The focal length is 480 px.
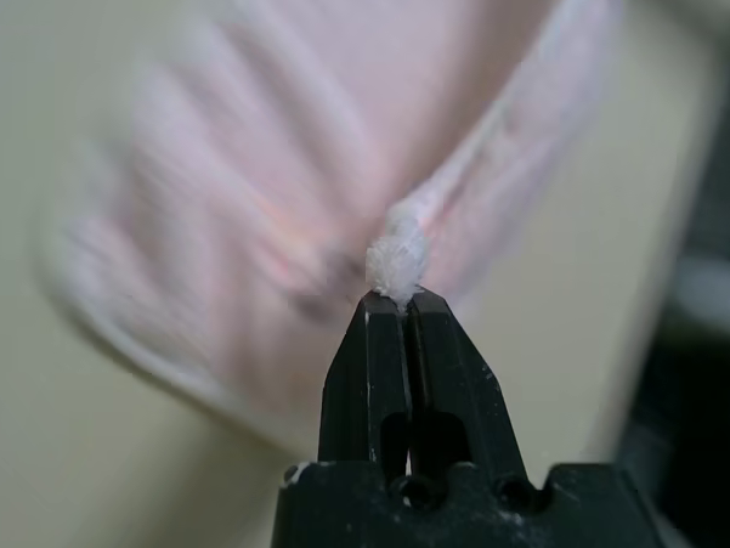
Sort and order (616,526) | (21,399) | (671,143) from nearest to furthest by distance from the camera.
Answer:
(616,526) → (21,399) → (671,143)

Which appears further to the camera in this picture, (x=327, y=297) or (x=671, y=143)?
(x=671, y=143)

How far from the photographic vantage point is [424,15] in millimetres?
229

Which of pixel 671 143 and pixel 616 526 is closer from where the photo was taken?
pixel 616 526

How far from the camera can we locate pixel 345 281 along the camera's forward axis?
17.9 centimetres

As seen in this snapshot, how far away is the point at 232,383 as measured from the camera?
16.0cm

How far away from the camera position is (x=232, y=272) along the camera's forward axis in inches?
6.69

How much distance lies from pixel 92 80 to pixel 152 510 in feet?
0.513

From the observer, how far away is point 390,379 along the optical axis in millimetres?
89

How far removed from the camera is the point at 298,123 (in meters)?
0.194

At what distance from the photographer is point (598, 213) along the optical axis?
232 mm

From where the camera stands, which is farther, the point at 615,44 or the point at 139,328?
the point at 615,44

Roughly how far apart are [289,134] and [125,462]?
130mm

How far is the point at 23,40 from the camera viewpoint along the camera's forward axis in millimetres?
181

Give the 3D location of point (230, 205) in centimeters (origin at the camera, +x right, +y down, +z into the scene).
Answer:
(-5.0, -2.5, 17.7)

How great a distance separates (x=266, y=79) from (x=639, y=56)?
0.226 m

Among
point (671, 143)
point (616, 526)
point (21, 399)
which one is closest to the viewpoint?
point (616, 526)

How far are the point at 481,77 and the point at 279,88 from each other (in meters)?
0.088

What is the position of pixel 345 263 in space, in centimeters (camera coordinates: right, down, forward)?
(-0.8, -0.4, 18.1)

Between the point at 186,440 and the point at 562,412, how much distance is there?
0.142 metres

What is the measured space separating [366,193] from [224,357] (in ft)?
0.273

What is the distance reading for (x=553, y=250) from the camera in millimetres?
217

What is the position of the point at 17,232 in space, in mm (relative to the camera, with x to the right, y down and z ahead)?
(-115, -14, 158)
